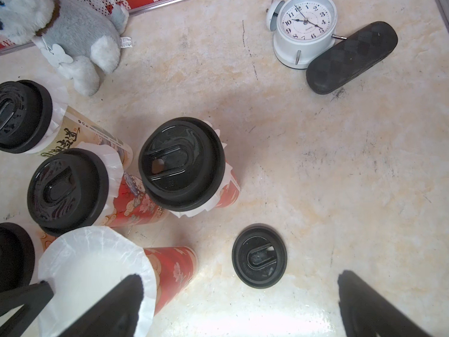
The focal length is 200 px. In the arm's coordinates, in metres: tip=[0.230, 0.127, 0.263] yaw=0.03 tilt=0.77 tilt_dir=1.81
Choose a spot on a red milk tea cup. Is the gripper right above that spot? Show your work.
Red milk tea cup: pixel (175, 266)
Spot straight below the gripper: (269, 255)
Gap right in the picture ≈ -0.118 m
Gap up in the picture ≈ -0.010 m
Picture right, in the arm's axes = (cos(yaw), sin(yaw)) = (cos(0.03), sin(0.03)) = (1.000, 0.030)
Picture up, in the arm's axes = (-sin(yaw), cos(yaw)) = (-0.030, 1.000)
Move = gap right × picture right + gap up × picture up = -0.118 × (1.000, 0.030) + (-0.010) × (-0.030, 1.000) = (-0.118, -0.014) m
Goal = tip + move = (0.230, 0.127) + (-0.118, -0.014) = (0.112, 0.113) m
Distance to move = √((-0.118)² + (-0.014)²) = 0.119 m
Lined up (within 0.02 m)? 0.119 ≥ 0.02, so no
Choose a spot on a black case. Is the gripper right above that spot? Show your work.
Black case: pixel (351, 57)
Spot straight below the gripper: (269, 255)
Gap right in the picture ≈ 0.152 m
Gap up in the picture ≈ 0.303 m
Picture right, in the arm's axes = (cos(yaw), sin(yaw)) = (cos(0.03), sin(0.03)) = (1.000, 0.030)
Picture up, in the arm's axes = (-sin(yaw), cos(yaw)) = (-0.030, 1.000)
Move = gap right × picture right + gap up × picture up = 0.152 × (1.000, 0.030) + 0.303 × (-0.030, 1.000) = (0.143, 0.308) m
Goal = tip + move = (0.230, 0.127) + (0.143, 0.308) = (0.373, 0.435) m
Distance to move = √(0.143² + 0.308²) = 0.340 m
Lined up (within 0.02 m)? 0.340 ≥ 0.02, so no
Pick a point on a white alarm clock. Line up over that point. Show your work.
White alarm clock: pixel (304, 24)
Spot straight below the gripper: (269, 255)
Gap right in the picture ≈ 0.078 m
Gap up in the picture ≈ 0.368 m
Picture right, in the arm's axes = (cos(yaw), sin(yaw)) = (cos(0.03), sin(0.03)) = (1.000, 0.030)
Picture up, in the arm's axes = (-sin(yaw), cos(yaw)) = (-0.030, 1.000)
Move = gap right × picture right + gap up × picture up = 0.078 × (1.000, 0.030) + 0.368 × (-0.030, 1.000) = (0.067, 0.370) m
Goal = tip + move = (0.230, 0.127) + (0.067, 0.370) = (0.297, 0.497) m
Distance to move = √(0.067² + 0.370²) = 0.376 m
Lined up already (within 0.02 m)? 0.376 ≥ 0.02, so no
